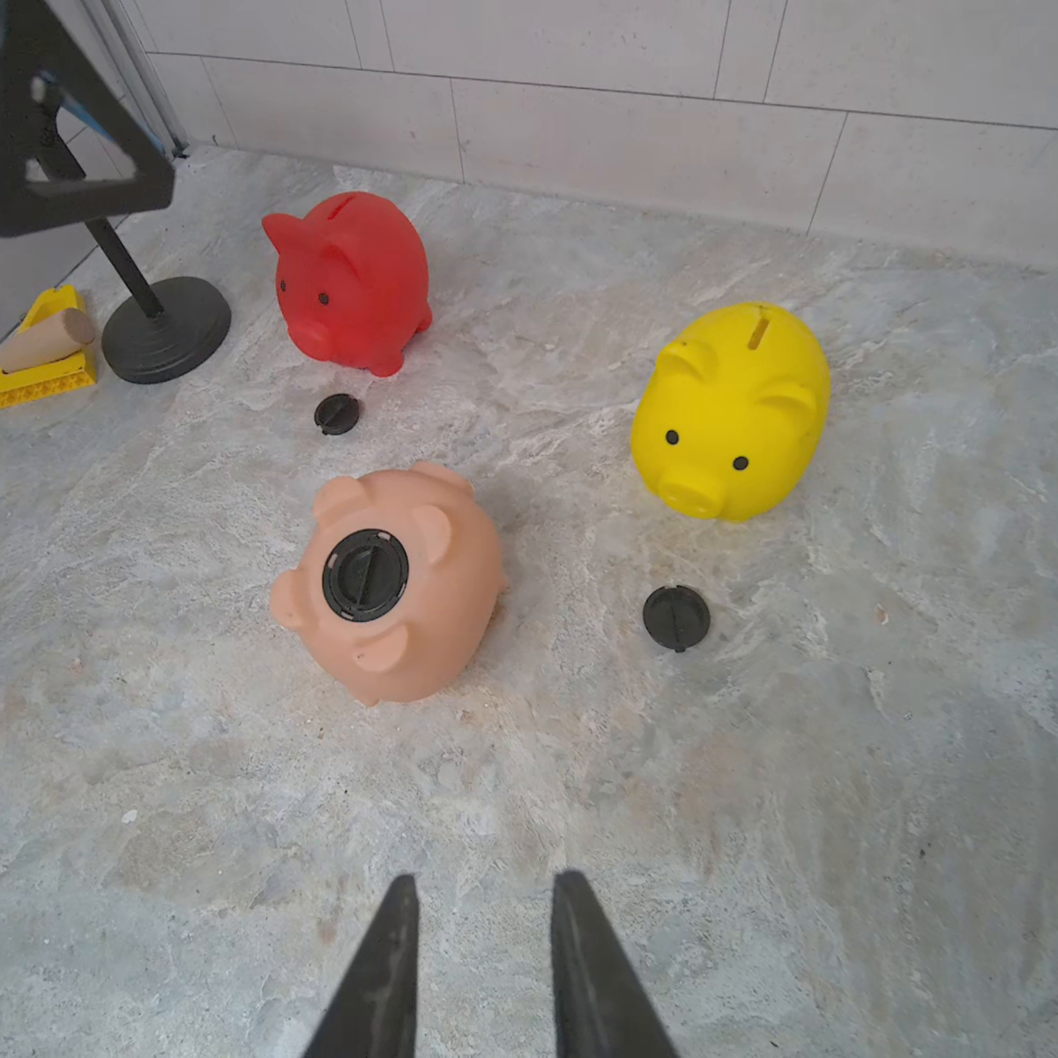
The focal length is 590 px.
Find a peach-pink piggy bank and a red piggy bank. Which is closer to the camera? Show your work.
Peach-pink piggy bank: pixel (384, 600), depth ≈ 28.2 cm
Red piggy bank: pixel (349, 251), depth ≈ 40.0 cm
Depths: 28.2 < 40.0
Closer: peach-pink piggy bank
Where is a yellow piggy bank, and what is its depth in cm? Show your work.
Location: (732, 413)
Edge pixels: (652, 378), (817, 444)
Span in the image = sqrt((817 - 652)^2 + (444 - 378)^2) = 178 px
Real span ≈ 9.2 cm
Distance from the camera = focal length * real span / span in the image = 590 * 9.2 / 178 = 30.5 cm
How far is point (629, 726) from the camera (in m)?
0.328
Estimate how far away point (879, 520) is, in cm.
36.5
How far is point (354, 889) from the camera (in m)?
0.310
